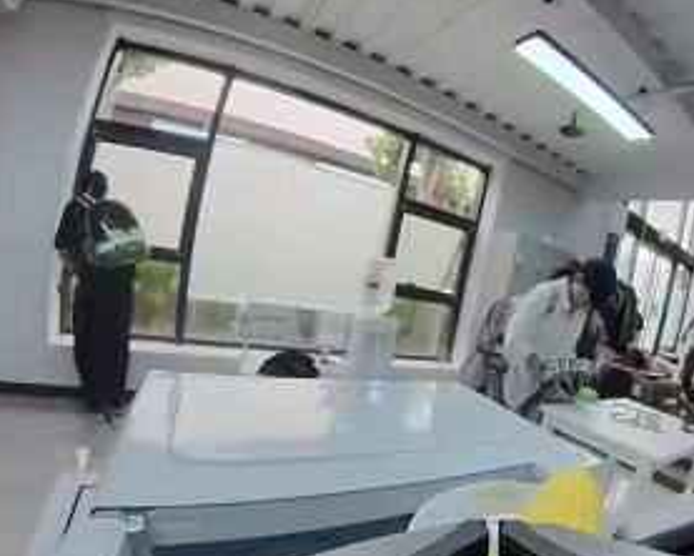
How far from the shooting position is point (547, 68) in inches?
71.65

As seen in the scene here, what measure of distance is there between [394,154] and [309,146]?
0.797 meters

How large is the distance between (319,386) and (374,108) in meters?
3.338

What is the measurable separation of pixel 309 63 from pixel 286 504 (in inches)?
134.25

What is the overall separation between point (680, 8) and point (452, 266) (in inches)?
122.04

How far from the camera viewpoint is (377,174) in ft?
11.961

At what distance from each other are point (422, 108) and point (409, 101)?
0.461 feet

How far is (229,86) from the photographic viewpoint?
317.3 cm

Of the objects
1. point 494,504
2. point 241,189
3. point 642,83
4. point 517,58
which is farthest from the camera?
point 241,189

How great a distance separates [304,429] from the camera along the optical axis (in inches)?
14.06

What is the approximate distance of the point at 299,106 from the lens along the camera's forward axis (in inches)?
133.73

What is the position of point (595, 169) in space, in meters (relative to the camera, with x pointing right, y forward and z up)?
(2.675, 3.639, 1.357)

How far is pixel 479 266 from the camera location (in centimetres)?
380.3

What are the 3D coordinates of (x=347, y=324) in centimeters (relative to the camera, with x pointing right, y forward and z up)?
(-0.8, 370.2, -43.8)

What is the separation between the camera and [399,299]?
3893 millimetres

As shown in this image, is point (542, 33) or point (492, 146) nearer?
point (542, 33)

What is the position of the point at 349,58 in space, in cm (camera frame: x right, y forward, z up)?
(-7.0, 305.2, 177.7)

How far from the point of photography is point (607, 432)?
1155 millimetres

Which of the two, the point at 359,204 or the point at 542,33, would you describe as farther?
the point at 359,204

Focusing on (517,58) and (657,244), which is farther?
(657,244)

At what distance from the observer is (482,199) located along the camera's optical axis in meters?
3.973

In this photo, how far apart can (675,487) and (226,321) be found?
13.389 feet

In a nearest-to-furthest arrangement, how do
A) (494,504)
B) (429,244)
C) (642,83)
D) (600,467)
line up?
(494,504)
(600,467)
(642,83)
(429,244)
